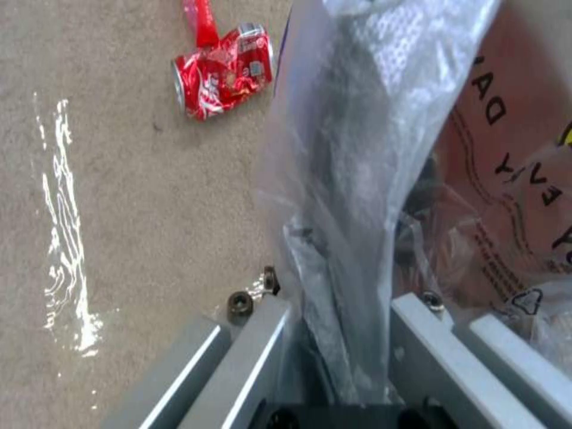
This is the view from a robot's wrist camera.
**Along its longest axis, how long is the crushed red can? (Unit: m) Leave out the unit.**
0.134

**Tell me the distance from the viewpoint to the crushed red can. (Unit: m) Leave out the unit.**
0.378

